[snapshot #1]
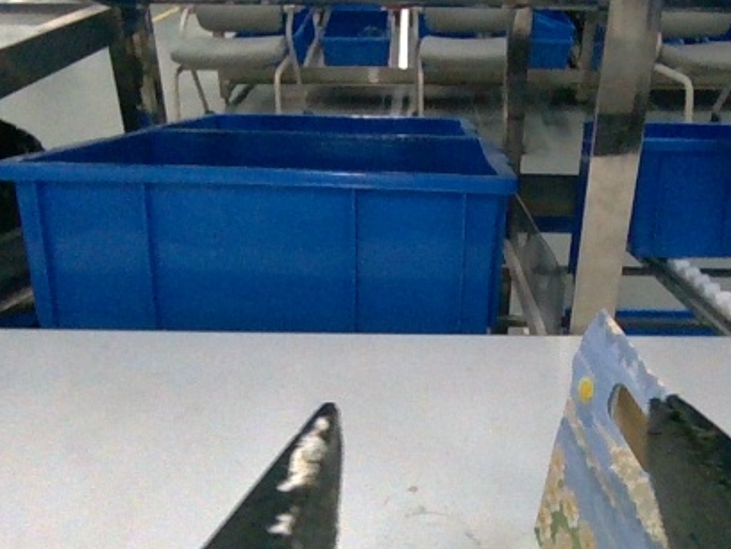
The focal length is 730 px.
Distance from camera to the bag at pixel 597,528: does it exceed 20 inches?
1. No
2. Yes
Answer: 1.
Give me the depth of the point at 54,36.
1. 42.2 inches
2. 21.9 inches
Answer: 1.
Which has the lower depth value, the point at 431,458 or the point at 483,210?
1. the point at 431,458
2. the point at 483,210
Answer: 1.
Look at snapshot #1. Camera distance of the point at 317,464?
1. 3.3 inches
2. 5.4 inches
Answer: 1.
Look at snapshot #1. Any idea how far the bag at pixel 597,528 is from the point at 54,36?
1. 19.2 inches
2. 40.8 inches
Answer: 2.
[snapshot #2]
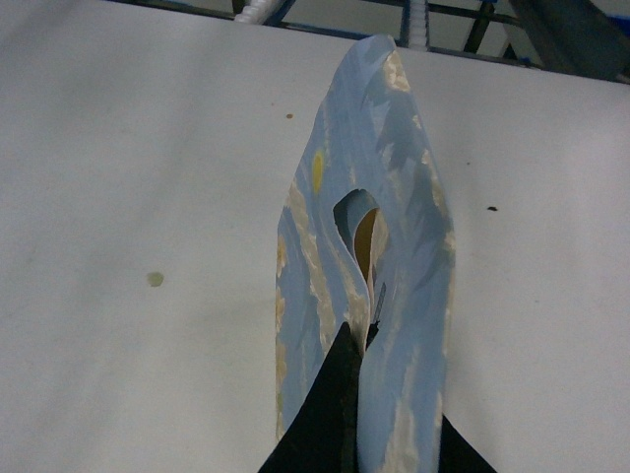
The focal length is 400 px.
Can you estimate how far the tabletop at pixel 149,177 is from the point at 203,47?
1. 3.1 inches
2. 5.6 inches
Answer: 2.
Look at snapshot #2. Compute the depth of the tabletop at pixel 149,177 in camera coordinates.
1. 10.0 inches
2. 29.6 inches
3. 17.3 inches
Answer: 1.
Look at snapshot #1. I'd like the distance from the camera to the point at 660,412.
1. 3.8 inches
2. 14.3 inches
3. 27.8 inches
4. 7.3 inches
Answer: 1.
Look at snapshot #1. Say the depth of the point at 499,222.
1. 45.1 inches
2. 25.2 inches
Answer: 2.
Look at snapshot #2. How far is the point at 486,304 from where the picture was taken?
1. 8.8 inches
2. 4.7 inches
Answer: 1.
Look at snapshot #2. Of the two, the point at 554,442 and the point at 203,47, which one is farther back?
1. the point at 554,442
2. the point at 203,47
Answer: 2.
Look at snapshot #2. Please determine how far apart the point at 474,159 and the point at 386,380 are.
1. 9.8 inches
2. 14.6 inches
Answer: 1.
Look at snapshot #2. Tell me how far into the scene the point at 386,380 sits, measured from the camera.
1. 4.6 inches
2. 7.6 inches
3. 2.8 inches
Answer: 3.
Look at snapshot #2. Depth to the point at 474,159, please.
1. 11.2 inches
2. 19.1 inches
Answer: 1.
